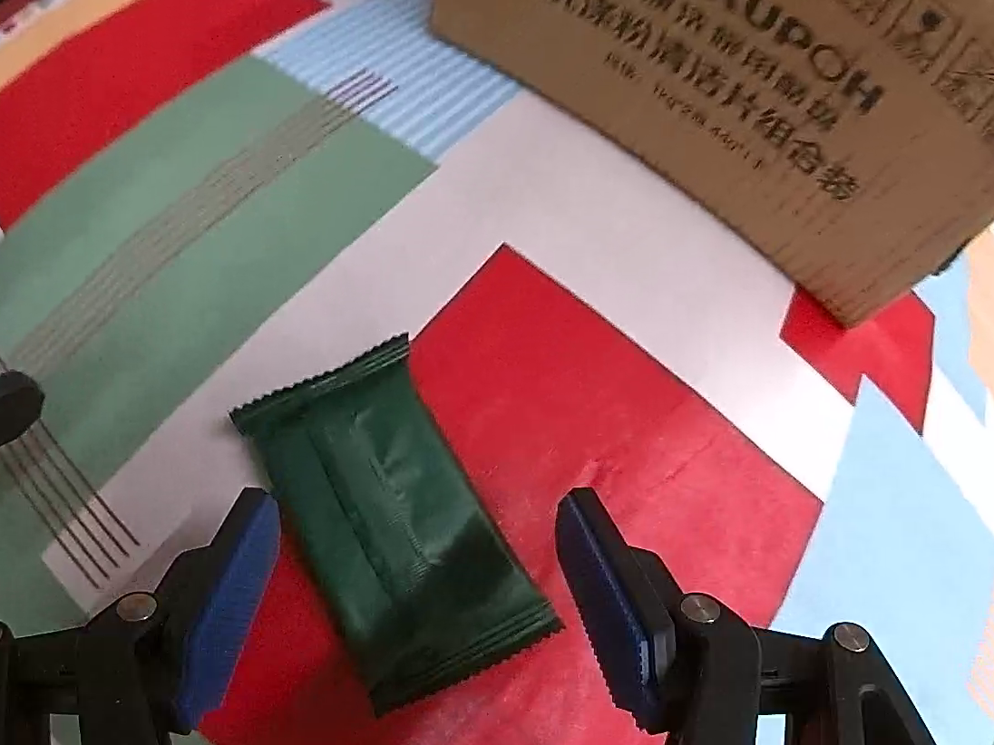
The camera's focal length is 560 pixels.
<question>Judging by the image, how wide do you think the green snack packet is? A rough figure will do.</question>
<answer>Best guess: 0.05 meters.</answer>
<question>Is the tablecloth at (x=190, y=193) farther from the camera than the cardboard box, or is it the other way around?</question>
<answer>I'd go with the tablecloth.</answer>
